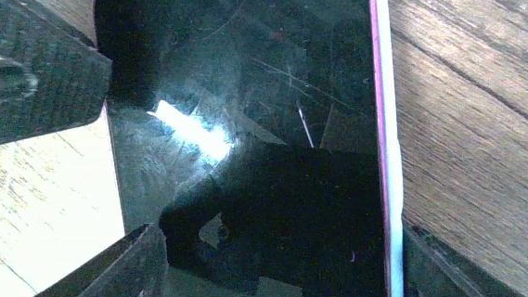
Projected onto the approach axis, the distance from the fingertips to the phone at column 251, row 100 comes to 0.9 cm.
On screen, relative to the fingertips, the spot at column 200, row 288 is lower.
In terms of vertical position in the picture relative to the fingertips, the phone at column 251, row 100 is further up.
